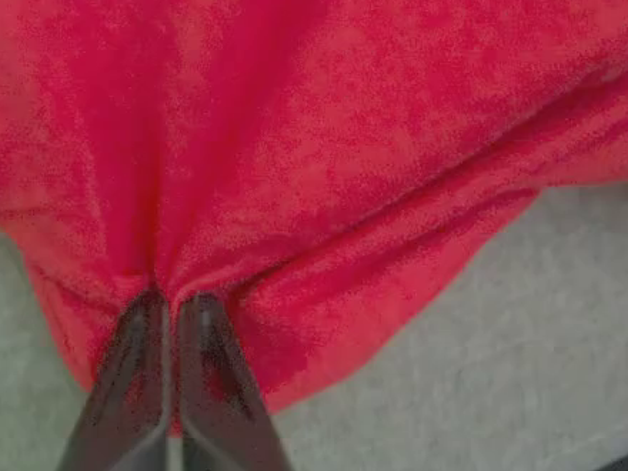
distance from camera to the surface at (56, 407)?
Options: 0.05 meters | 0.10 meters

0.10 meters

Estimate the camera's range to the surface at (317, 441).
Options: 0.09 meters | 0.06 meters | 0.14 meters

0.14 meters

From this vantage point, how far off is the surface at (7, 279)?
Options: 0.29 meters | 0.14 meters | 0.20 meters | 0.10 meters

0.10 meters

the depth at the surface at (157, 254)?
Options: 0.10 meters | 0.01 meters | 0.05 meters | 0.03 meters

0.10 meters

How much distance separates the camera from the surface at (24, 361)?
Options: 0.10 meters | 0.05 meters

0.10 meters

